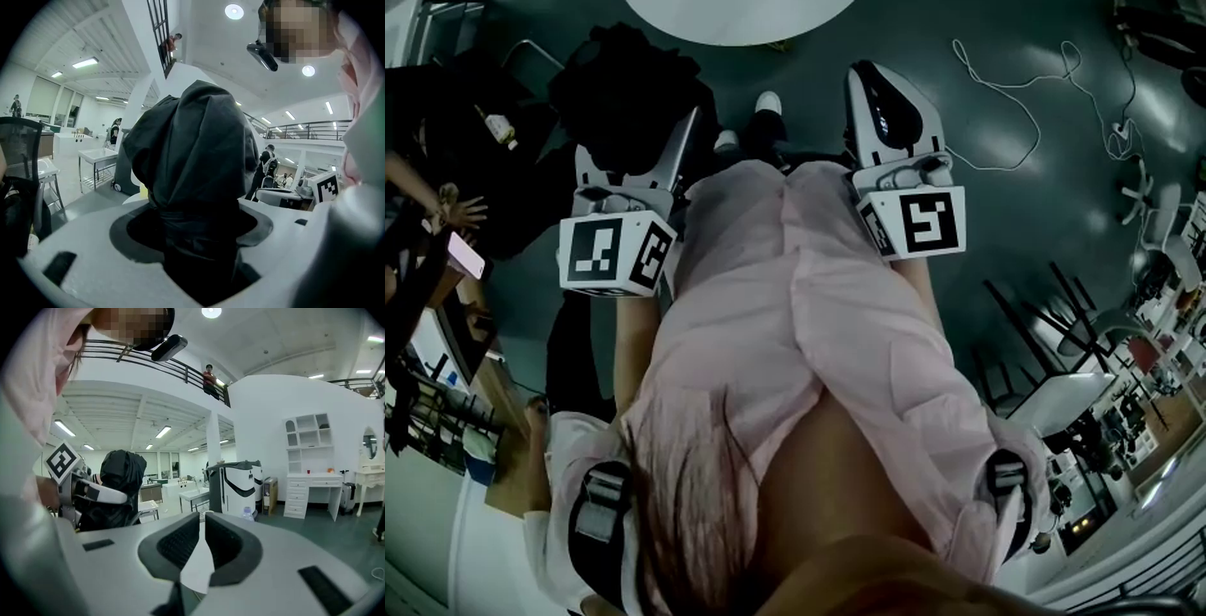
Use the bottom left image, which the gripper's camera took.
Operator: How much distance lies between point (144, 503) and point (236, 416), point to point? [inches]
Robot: 122.1 inches.
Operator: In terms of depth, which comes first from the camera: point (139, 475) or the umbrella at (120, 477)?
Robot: The umbrella at (120, 477).
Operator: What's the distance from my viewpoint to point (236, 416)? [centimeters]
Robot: 256.3 centimeters.
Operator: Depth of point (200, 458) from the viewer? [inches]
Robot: 233.4 inches.
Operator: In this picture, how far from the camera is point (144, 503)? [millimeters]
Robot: 1569 millimeters.
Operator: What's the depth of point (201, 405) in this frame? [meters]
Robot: 1.945 meters.
